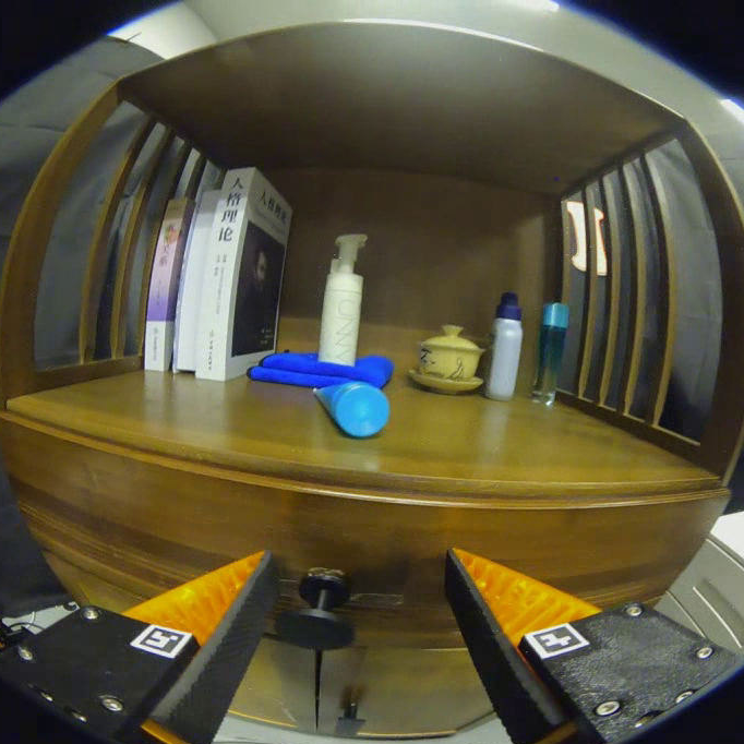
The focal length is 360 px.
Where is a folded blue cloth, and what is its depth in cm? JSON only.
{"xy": [321, 370], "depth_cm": 35.4}
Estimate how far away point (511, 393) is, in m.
0.37
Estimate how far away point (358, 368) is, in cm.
36.0
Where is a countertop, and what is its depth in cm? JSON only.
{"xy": [504, 453], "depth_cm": 19.3}
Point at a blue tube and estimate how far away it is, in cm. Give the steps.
Pixel: (355, 408)
Edge pixels: (332, 422), (380, 389)
Apparent span = √((380 − 332)² + (422 − 389)²) = 58 px
Physical span ≈ 3.5 cm
Distance from the camera = focal length × physical span / apparent span = 360 × 3.5 / 58 = 21.7 cm
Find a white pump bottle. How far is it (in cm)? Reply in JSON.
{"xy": [343, 306], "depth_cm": 37.8}
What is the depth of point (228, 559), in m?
0.15
